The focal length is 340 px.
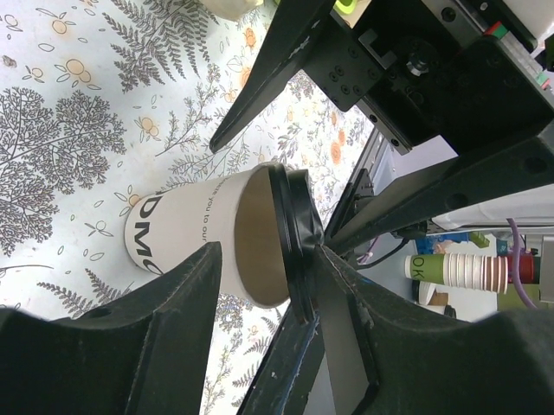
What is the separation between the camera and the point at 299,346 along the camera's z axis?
0.443m

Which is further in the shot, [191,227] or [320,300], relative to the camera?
[191,227]

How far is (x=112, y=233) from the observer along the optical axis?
0.776 ft

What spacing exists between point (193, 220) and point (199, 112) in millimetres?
152

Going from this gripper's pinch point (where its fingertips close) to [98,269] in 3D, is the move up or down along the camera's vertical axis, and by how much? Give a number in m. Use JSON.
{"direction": "down", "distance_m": 0.022}

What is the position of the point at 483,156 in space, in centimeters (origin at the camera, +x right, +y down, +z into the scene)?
(8.9, -2.3, 14.1)

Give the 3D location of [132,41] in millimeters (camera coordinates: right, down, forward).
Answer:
(-104, -128, 253)

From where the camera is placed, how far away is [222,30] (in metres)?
0.336

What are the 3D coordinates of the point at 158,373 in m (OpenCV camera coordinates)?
(-0.023, 0.034, 0.069)

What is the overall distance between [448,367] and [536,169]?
0.120 meters

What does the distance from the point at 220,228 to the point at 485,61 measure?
135mm

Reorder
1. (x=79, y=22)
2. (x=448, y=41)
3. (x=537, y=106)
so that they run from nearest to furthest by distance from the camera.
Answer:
(x=537, y=106) < (x=448, y=41) < (x=79, y=22)

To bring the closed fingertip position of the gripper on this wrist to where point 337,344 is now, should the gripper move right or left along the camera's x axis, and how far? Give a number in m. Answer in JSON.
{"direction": "right", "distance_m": 0.021}

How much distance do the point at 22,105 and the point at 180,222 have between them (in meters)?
0.113

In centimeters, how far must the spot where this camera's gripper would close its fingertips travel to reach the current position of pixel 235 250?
2.6

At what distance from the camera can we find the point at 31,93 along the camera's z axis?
7.78 inches

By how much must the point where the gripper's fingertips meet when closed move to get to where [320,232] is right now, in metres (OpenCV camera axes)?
(0.026, -0.008, 0.014)

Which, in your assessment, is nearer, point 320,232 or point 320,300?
point 320,300

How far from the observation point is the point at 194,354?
0.100 metres

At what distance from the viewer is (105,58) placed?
236 millimetres

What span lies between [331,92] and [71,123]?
0.545ft

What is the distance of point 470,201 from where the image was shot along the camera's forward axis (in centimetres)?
15.1

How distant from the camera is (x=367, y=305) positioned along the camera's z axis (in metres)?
0.081

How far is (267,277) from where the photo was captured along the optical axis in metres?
0.181

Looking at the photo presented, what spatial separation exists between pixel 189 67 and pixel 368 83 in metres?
0.182

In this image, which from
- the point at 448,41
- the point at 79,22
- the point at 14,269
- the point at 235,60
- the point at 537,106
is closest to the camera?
the point at 537,106

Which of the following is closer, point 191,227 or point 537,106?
point 537,106
